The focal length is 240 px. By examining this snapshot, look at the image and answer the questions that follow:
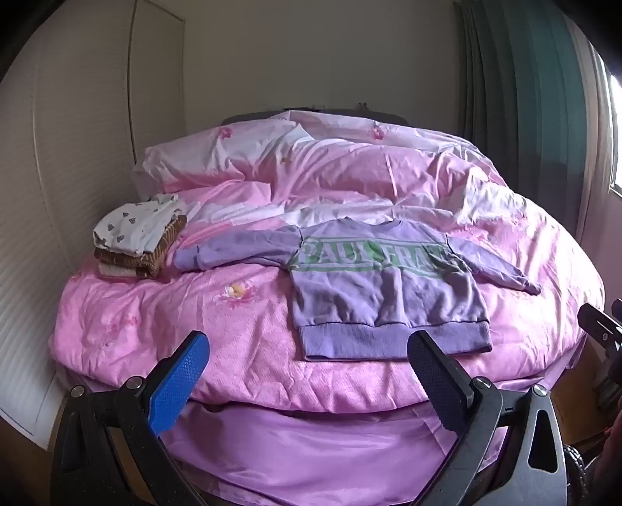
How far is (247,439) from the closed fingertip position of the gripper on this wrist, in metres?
0.229

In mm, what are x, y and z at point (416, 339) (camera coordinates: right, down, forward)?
(50, 34, 98)

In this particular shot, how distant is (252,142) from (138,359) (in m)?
0.768

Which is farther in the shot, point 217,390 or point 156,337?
point 156,337

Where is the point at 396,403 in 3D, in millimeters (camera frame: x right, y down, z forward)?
(132, 206, 295)

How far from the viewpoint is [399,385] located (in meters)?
0.303

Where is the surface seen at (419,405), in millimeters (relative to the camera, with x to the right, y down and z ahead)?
(181, 226, 307)

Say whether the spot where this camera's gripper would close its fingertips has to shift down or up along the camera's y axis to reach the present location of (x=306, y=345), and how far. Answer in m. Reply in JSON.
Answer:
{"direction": "down", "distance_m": 0.078}

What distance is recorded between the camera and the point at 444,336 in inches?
13.03

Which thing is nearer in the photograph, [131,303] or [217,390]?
[217,390]

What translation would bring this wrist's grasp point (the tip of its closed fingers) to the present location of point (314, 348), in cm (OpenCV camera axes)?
(1.0, 8.1, 19.0)

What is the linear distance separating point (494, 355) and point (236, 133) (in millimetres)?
986

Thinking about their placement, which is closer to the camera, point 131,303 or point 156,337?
point 156,337

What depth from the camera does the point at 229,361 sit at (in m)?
0.309

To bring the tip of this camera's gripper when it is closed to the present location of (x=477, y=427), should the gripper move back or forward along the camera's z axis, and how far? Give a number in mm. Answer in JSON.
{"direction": "back", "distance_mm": 89}

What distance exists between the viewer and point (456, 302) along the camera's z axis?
14.41 inches

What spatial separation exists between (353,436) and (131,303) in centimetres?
48.5

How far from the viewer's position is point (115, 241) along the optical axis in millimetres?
403

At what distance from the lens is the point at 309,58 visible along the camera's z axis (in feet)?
5.534

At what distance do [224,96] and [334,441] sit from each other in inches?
104.06

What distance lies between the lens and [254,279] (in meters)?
0.426

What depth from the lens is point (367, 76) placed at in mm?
1771

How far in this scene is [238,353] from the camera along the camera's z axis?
0.318m

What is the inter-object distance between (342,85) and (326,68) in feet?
0.800

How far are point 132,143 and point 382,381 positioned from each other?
1.963 metres

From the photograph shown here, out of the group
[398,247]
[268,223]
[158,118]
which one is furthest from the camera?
[158,118]

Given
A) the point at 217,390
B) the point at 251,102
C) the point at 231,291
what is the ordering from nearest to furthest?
the point at 217,390 → the point at 231,291 → the point at 251,102
